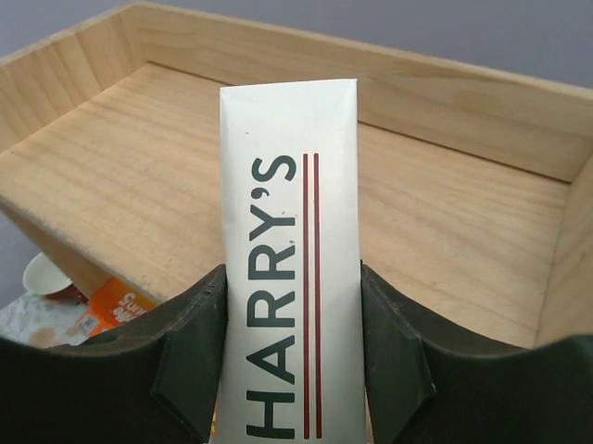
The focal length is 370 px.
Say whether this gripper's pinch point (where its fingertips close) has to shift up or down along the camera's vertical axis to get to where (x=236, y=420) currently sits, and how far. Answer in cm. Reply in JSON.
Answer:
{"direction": "down", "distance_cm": 4.6}

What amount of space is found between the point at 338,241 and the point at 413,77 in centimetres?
15.6

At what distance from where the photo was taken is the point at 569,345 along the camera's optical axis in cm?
3.5

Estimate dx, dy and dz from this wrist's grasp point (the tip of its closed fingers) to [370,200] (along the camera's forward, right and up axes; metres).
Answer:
(0.075, 0.046, 0.035)

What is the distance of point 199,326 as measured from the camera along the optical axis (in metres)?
0.096

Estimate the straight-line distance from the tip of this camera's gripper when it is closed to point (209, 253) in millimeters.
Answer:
73

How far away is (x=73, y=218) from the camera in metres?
0.229

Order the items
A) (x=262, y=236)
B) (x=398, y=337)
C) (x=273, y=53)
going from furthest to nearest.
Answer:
(x=273, y=53) > (x=262, y=236) > (x=398, y=337)

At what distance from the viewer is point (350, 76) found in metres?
0.254

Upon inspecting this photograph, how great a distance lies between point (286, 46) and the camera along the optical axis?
26.6cm

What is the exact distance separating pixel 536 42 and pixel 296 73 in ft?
0.783

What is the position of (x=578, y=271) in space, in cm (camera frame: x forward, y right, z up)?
(14.6, 11.5, -1.9)

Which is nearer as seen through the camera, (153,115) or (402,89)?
(402,89)

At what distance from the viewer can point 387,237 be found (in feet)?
0.673

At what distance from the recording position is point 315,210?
12.9 centimetres

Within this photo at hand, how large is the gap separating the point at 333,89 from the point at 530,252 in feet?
0.460

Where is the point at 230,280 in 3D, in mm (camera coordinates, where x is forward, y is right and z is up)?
(129, -24, -19)

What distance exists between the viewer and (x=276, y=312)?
12.5 cm

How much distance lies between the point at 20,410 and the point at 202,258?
0.543ft

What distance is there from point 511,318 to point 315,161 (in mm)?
121

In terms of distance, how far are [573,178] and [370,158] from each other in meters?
0.122

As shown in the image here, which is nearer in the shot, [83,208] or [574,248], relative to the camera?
[574,248]

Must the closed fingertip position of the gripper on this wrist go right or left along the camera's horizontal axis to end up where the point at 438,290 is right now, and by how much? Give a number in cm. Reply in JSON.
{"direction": "right", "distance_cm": 7.2}

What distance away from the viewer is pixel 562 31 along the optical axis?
320 millimetres

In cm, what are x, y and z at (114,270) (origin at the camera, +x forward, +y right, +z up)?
(20.4, -10.3, -2.5)

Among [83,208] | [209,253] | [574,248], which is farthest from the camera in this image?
[83,208]

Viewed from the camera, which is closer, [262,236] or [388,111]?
[262,236]
